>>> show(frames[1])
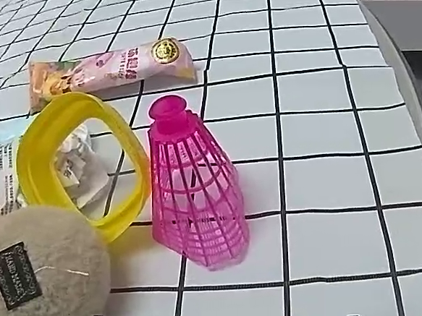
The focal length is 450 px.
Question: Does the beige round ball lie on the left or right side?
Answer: left

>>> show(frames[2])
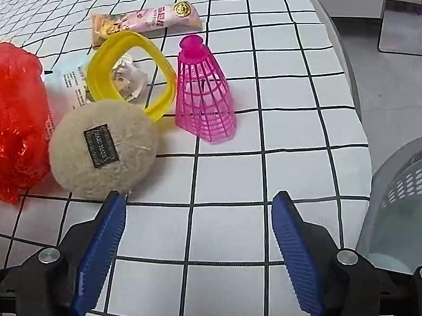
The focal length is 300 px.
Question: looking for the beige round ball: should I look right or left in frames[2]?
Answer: left

